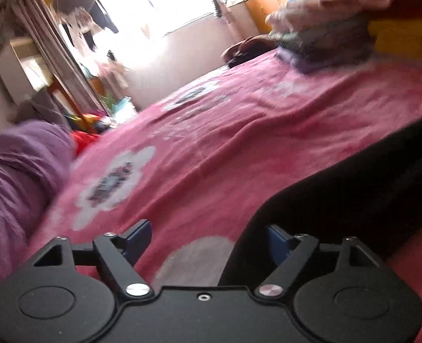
- Does the surface at [55, 35] lie farther from the camera than the surface at [303, 93]? Yes or no?
- Yes.
- Estimate the camera's range to the surface at [282, 157]. Roughly is fine.
- Approx. 0.3 m.
- Estimate, in the real 3D scene, the distance from the surface at [235, 111] to the surface at [55, 35]. Roughly is fine.
- Approx. 2.2 m.
- What's the depth of the surface at [252, 13] in this frame? Roughly is fine.
- Approx. 2.6 m.
- Report the depth value at the surface at [90, 26]. Roughly is fine.
- Approx. 1.9 m.
- From this vantage point, how far off is the surface at [148, 2]? Roughly is fine.
- Approx. 2.5 m.
- Checking: how far is the surface at [235, 111] from my camera right now? Roughly is fine.
- Approx. 0.4 m.
